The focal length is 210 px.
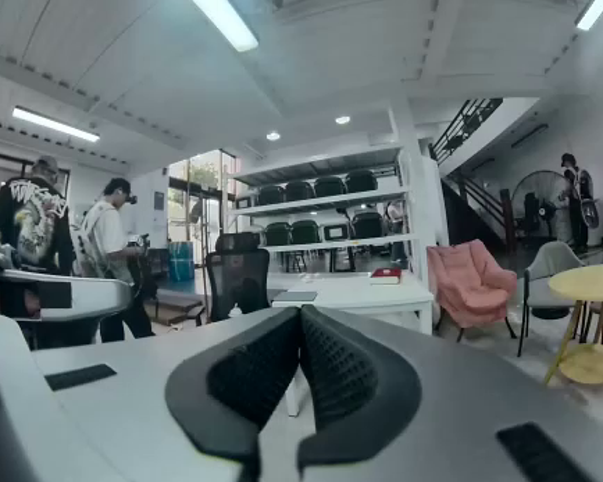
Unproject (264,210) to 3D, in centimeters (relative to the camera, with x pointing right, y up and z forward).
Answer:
(-42.6, 34.7, 239.7)

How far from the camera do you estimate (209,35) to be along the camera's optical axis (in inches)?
52.82

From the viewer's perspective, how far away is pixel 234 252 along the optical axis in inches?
75.10

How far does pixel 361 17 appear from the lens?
133.1 centimetres

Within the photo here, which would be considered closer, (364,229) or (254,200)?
(364,229)

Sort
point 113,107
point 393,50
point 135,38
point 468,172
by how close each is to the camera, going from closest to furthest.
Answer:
point 135,38 < point 393,50 < point 113,107 < point 468,172

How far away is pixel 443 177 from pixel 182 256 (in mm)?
9292

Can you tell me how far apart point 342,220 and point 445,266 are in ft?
4.363

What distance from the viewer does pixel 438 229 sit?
13.747ft

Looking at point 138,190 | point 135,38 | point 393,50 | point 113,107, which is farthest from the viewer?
point 138,190

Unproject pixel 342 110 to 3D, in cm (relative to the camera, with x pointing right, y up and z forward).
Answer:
(60.7, 186.0, 263.9)

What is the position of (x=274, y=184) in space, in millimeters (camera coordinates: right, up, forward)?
(-399, 828, 2993)

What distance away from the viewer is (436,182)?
4.168 meters

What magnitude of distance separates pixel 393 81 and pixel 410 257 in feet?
8.140

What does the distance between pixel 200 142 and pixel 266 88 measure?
188.0 cm

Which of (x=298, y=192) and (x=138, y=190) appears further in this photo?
(x=138, y=190)

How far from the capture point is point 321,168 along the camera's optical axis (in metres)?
2.520

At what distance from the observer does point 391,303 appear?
3.634 feet

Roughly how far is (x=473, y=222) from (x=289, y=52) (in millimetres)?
6371

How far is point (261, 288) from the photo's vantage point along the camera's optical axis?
6.243 ft

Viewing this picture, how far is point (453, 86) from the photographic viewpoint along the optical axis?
6.872 ft

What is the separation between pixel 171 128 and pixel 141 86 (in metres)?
1.157

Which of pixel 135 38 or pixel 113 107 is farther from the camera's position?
pixel 113 107
